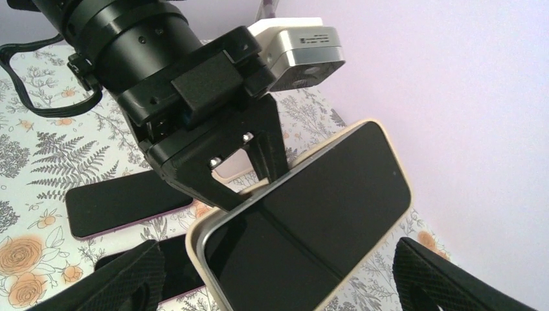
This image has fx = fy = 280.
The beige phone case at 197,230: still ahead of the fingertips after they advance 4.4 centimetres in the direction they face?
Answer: no
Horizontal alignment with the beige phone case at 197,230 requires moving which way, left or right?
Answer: left
